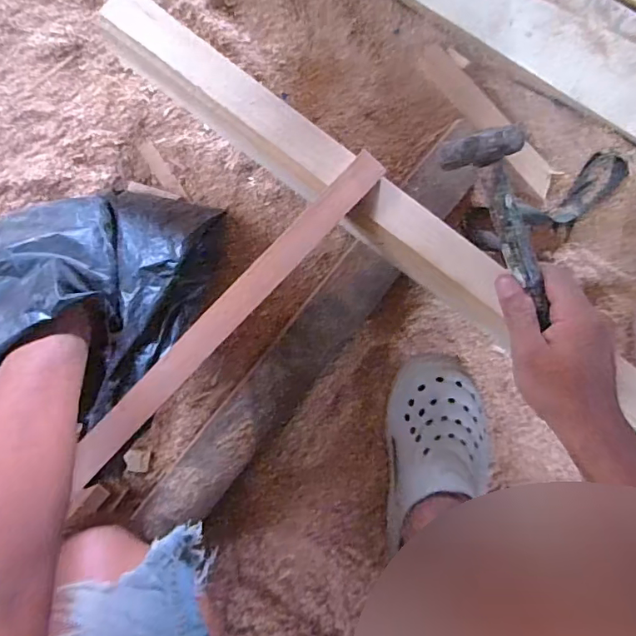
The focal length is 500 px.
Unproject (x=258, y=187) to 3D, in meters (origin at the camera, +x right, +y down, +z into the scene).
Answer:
(-0.077, -0.170, 0.625)

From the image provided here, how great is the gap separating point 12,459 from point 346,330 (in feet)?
1.247

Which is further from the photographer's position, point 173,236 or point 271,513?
point 271,513

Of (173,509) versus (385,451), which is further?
(385,451)

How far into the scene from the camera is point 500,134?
0.365 meters

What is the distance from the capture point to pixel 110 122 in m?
0.604

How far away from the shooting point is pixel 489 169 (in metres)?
0.388

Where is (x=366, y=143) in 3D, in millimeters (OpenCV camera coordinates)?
(64, -232, 638)

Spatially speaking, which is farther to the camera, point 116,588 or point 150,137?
point 150,137

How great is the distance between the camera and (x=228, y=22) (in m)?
0.606

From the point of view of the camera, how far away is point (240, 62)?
616 millimetres

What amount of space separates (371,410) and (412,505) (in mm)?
121

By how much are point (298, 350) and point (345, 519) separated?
238 mm

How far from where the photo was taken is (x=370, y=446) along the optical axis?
666 millimetres

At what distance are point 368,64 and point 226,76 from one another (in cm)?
25.0

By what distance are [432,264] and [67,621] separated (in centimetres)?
44.7

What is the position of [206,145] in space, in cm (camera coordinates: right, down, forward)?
(-14.2, -22.3, 61.6)

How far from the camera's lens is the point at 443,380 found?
609 mm

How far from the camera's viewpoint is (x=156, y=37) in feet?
1.517

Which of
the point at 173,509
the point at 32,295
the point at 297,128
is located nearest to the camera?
the point at 32,295

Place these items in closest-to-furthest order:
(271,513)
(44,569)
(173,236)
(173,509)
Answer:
(44,569) < (173,236) < (173,509) < (271,513)

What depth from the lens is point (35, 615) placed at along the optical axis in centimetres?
30.9

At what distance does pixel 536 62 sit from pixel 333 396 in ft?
1.617
